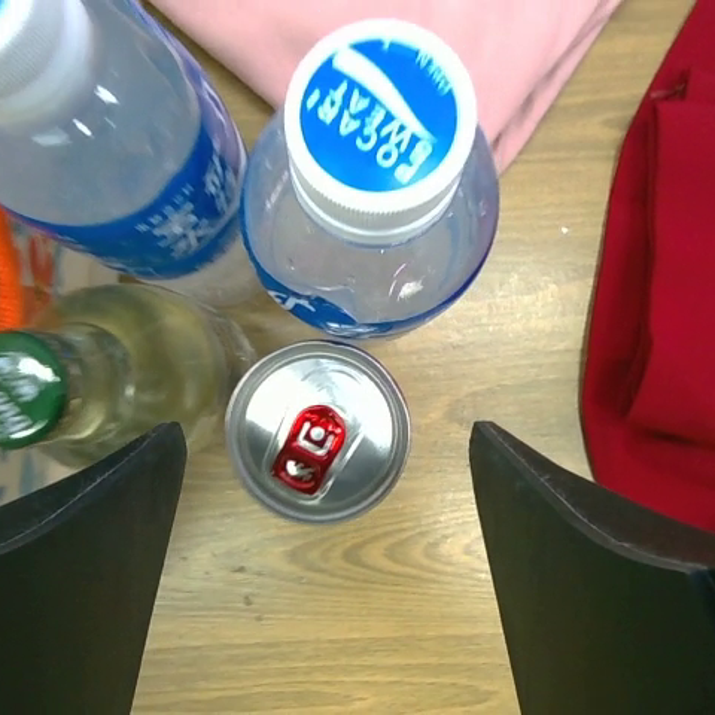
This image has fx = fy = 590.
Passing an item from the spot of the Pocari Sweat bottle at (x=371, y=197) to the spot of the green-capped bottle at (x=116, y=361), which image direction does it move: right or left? left
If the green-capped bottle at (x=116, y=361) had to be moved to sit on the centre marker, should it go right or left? right
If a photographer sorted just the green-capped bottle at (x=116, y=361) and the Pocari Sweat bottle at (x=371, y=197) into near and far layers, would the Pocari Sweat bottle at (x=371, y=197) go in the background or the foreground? the foreground
